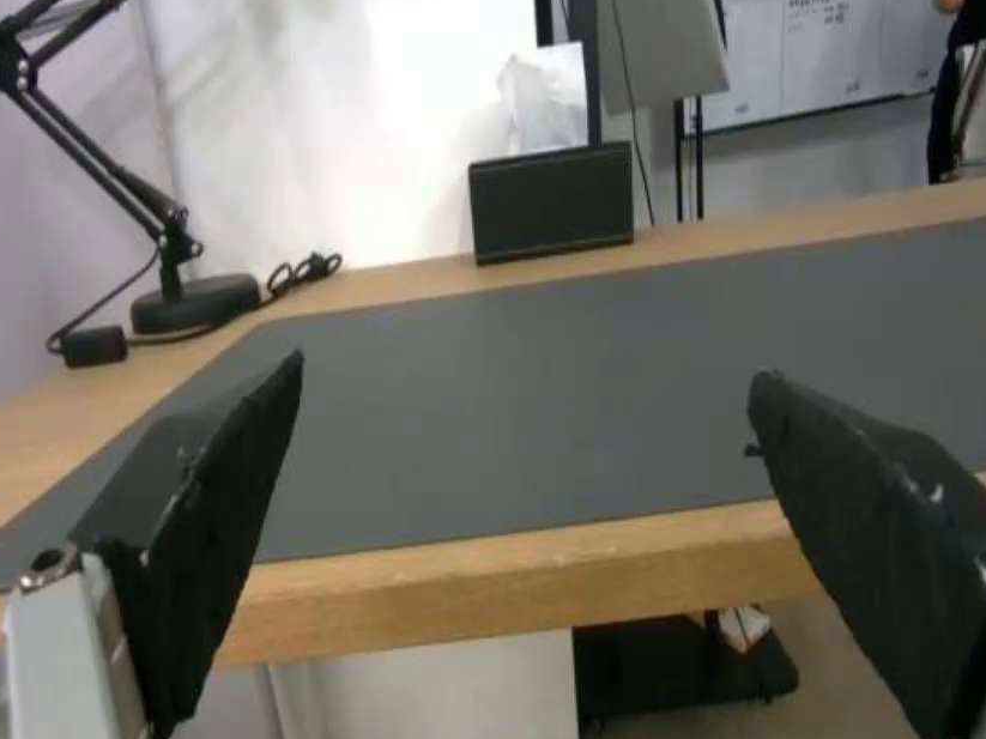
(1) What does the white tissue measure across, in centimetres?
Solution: 10.4 centimetres
